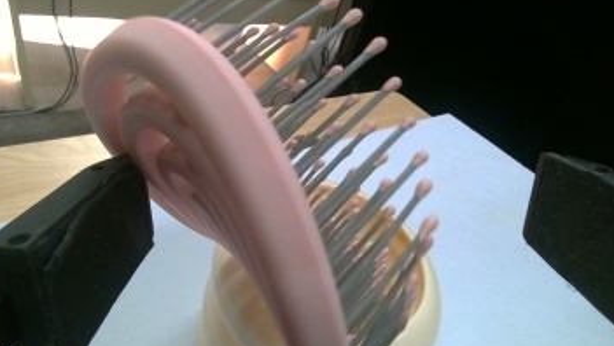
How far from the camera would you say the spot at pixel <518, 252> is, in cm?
36.2 centimetres
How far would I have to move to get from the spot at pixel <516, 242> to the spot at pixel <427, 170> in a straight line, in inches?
4.4 inches
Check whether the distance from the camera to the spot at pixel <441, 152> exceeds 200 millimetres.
yes
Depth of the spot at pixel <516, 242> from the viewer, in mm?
373 millimetres
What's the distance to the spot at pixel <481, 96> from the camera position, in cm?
111.1 centimetres
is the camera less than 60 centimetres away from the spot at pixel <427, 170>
yes
